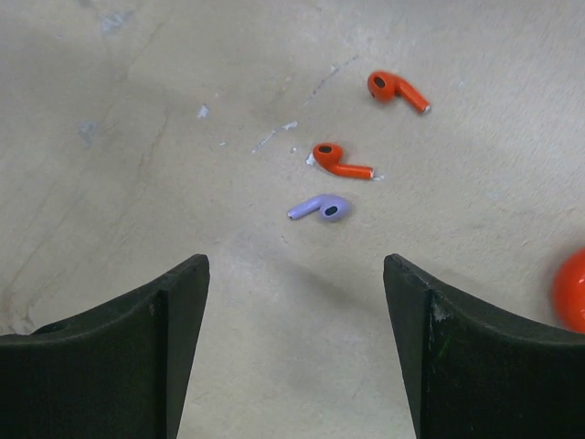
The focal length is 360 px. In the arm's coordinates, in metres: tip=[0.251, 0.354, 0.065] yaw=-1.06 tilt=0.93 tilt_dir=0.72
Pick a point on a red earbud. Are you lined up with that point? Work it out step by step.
Red earbud: at (385, 86)
Spot straight below the gripper: (321, 254)
Offset right in the image: about 0.036 m
Offset up in the image: about 0.080 m
Image right, in the arm's axes = (cos(yaw), sin(yaw)) = (cos(-1.06), sin(-1.06)) = (0.489, -0.872)
Image up, in the arm's axes = (-sin(yaw), cos(yaw)) = (0.872, 0.489)
Move = offset right * image right + offset up * image up = 0.036 * (0.489, -0.872) + 0.080 * (0.872, 0.489) = (0.087, 0.008) m
Goal = tip + move = (0.251, 0.354) + (0.087, 0.008) = (0.338, 0.362) m
Length of the move = sqrt(0.087^2 + 0.008^2) = 0.087 m
Lined up (within 0.02 m)? 0.087 >= 0.02, so no
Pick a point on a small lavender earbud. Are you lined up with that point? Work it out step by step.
Small lavender earbud: at (334, 208)
Spot straight below the gripper: (321, 254)
Offset right in the image: about 0.008 m
Offset up in the image: about 0.024 m
Image right, in the arm's axes = (cos(yaw), sin(yaw)) = (cos(-1.06), sin(-1.06)) = (0.489, -0.872)
Image up, in the arm's axes = (-sin(yaw), cos(yaw)) = (0.872, 0.489)
Move = offset right * image right + offset up * image up = 0.008 * (0.489, -0.872) + 0.024 * (0.872, 0.489) = (0.025, 0.005) m
Goal = tip + move = (0.251, 0.354) + (0.025, 0.005) = (0.276, 0.359) m
Length of the move = sqrt(0.025^2 + 0.005^2) = 0.025 m
Lined up (within 0.02 m)? 0.025 >= 0.02, so no
